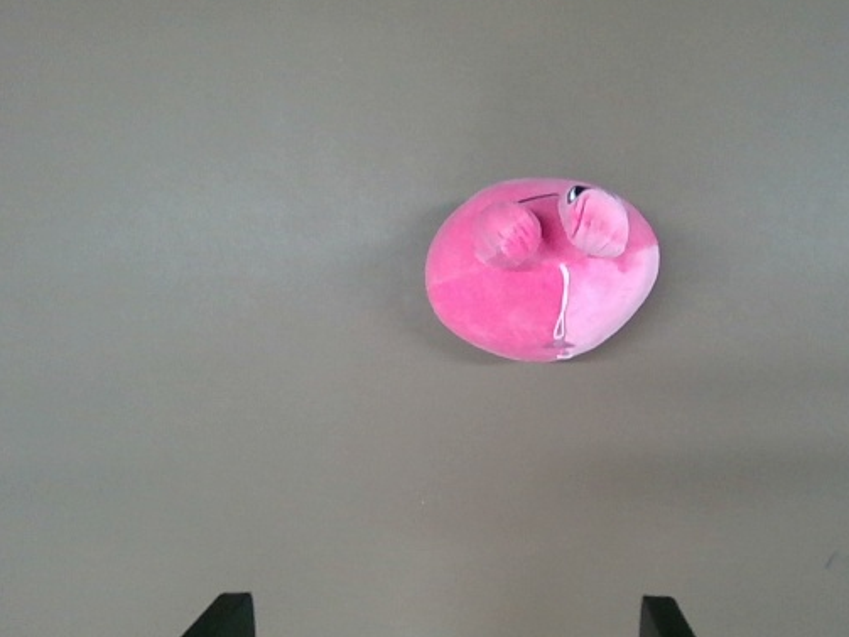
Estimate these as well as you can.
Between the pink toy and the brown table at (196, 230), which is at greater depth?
The brown table.
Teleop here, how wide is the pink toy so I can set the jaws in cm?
18.8 cm.
